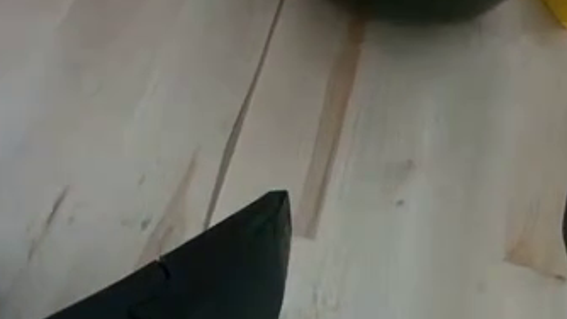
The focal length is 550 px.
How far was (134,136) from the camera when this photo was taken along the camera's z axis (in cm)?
24.1

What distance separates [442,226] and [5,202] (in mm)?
175

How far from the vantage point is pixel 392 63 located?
0.27m

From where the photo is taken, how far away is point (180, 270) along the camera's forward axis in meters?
0.08

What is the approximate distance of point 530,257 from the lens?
24.7 cm

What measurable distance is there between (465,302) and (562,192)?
0.262 ft

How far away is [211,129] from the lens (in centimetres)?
24.7

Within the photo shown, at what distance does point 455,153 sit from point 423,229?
0.141 ft

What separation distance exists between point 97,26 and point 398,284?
17.3 centimetres

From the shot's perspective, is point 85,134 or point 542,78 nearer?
point 85,134

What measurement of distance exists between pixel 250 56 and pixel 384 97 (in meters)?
0.07

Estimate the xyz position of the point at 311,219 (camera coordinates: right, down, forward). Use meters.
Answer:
(0.013, 0.025, 0.240)

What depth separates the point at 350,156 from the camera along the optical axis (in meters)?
0.25

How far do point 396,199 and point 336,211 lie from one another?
0.093 feet

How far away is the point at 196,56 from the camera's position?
0.26 meters

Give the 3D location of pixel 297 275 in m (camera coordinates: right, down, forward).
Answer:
(0.007, 0.047, 0.231)

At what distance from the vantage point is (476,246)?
9.65 inches

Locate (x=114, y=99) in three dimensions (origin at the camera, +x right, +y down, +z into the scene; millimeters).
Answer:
(-69, -26, 246)

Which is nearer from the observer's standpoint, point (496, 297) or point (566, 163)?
point (496, 297)

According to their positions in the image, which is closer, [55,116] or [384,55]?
[55,116]

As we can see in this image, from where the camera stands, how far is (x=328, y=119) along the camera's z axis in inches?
10.08
